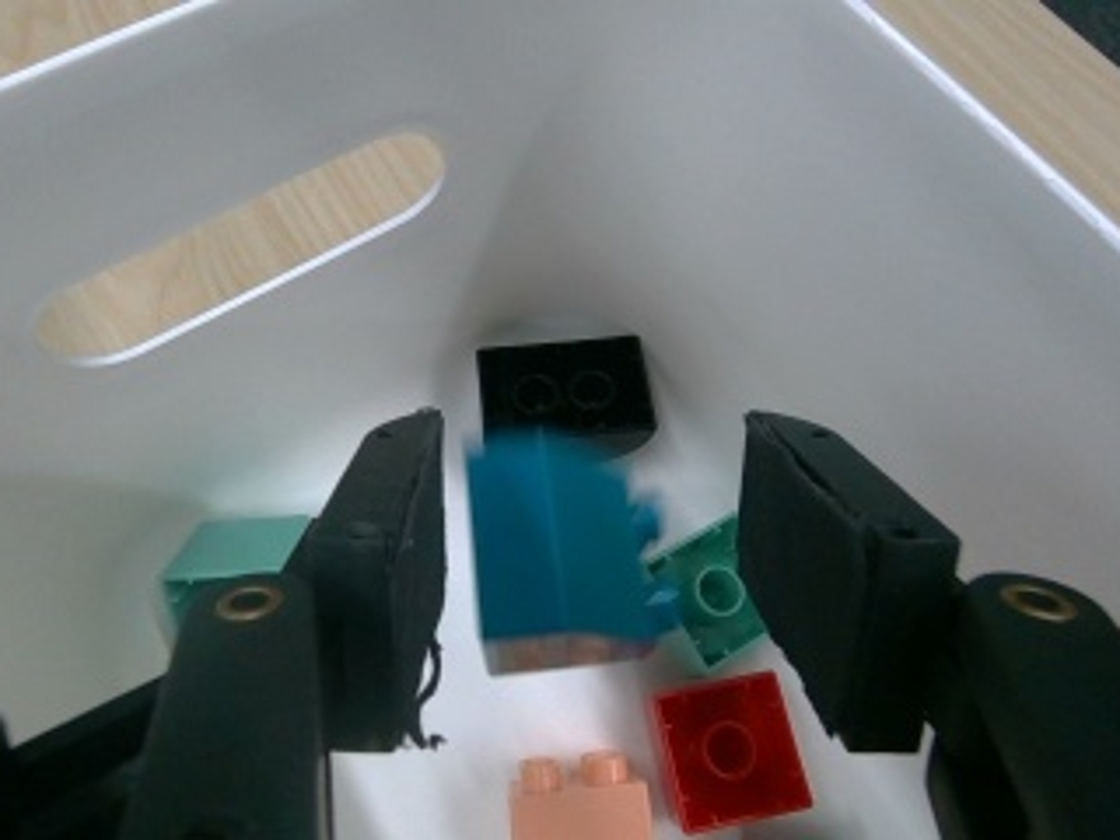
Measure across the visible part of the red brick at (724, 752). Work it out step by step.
True size: about 3.2 cm
Edges: (664, 768), (793, 735)
Size in pixels = sqrt((793 - 664)^2 + (768 - 735)^2) = 133 px
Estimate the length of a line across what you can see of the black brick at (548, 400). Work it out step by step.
True size: about 4.6 cm
Edges: (484, 406), (648, 392)
Size in pixels = sqrt((648 - 484)^2 + (406 - 392)^2) = 165 px
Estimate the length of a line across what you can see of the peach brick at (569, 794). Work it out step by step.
True size: about 3.2 cm
Edges: (509, 794), (649, 794)
Size in pixels = 649 - 509 = 140 px
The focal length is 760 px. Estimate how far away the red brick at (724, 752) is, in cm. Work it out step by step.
Distance from the camera = focal length * true size / size in pixels = 760 * 3.2 / 133 = 18.3 cm
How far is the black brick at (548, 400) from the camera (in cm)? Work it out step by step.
Distance from the camera = focal length * true size / size in pixels = 760 * 4.6 / 165 = 21.2 cm
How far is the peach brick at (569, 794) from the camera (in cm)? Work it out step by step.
Distance from the camera = focal length * true size / size in pixels = 760 * 3.2 / 140 = 17.4 cm
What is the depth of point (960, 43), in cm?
30.2
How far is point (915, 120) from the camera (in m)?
0.107
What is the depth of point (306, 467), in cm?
22.1
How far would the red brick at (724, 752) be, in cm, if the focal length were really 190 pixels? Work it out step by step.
Distance from the camera = focal length * true size / size in pixels = 190 * 3.2 / 133 = 4.6 cm
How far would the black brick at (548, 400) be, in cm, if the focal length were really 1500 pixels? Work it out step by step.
Distance from the camera = focal length * true size / size in pixels = 1500 * 4.6 / 165 = 41.8 cm
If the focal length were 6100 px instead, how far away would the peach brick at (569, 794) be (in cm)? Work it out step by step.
Distance from the camera = focal length * true size / size in pixels = 6100 * 3.2 / 140 = 139.4 cm
